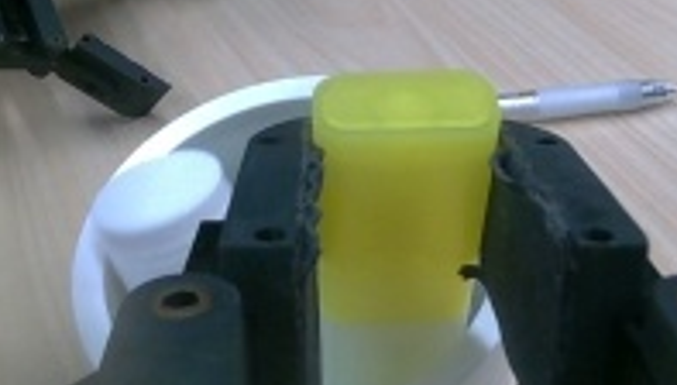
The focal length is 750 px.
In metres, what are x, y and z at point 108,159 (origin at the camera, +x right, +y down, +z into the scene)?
(-0.092, -0.013, 0.299)

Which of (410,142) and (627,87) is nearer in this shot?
(410,142)

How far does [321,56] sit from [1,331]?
0.545 ft

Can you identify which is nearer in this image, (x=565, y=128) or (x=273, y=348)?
(x=273, y=348)

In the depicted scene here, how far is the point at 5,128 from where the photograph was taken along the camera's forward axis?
32.0 cm

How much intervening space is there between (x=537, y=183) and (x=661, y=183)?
0.193 metres

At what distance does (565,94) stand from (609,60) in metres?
0.039

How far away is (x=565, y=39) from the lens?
314 millimetres

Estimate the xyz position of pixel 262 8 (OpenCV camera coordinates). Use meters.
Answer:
(-0.036, -0.089, 0.355)

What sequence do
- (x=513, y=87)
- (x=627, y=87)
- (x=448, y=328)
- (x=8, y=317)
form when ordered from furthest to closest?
(x=513, y=87)
(x=627, y=87)
(x=8, y=317)
(x=448, y=328)

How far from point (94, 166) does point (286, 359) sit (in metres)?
0.241

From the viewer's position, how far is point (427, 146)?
0.316ft

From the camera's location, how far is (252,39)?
0.339 m

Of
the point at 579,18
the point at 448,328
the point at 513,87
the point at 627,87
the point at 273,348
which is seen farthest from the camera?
the point at 579,18

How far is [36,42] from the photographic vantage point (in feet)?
0.906

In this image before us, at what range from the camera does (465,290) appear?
11.2 cm

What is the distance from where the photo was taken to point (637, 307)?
2.96 inches

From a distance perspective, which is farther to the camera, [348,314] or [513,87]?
[513,87]

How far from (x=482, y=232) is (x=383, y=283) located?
0.057 ft

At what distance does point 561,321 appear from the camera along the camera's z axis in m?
0.077

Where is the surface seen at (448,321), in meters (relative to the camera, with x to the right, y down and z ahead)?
(0.017, 0.019, 0.116)

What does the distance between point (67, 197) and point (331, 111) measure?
21.8 cm

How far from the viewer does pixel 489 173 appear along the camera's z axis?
0.098m
